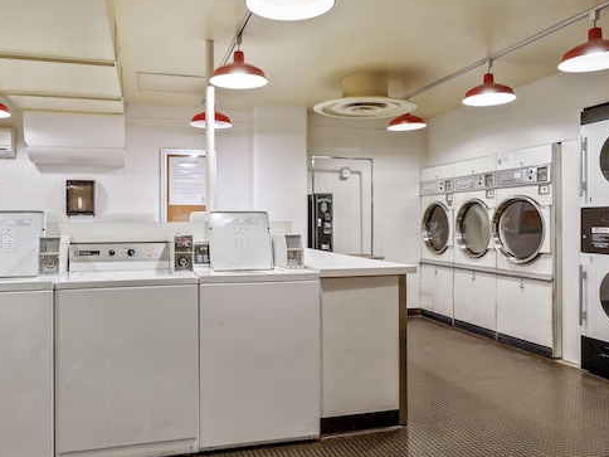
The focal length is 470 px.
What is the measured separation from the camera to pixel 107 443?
2337 millimetres

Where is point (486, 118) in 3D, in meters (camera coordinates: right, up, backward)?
(2.11, 1.28, -5.65)

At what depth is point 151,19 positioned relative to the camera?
3.37 meters

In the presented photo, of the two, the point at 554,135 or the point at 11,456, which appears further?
the point at 554,135

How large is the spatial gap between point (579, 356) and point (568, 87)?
97.7 inches

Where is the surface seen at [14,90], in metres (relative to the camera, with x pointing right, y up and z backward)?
(-2.41, 1.15, -3.77)

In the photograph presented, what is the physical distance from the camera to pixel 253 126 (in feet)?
19.5

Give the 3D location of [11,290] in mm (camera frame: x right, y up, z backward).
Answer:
(-1404, -296, -2183)

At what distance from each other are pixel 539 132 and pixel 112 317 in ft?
14.6

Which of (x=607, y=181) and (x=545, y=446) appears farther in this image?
(x=607, y=181)

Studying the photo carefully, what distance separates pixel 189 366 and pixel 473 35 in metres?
3.26

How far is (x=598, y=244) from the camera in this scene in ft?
13.4

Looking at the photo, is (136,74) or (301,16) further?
(136,74)

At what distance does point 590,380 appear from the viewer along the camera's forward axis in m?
3.96

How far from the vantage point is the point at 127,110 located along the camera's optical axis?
18.5ft

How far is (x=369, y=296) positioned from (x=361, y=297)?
0.05 meters

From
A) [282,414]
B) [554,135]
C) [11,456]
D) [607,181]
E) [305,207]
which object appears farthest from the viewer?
[305,207]

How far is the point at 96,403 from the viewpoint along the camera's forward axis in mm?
2313

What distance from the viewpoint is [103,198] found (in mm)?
5581

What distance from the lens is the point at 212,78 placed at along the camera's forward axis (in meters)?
3.20

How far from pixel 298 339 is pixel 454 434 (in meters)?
1.11

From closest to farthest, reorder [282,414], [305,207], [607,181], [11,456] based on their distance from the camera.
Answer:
[11,456] < [282,414] < [607,181] < [305,207]

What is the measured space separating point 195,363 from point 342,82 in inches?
131
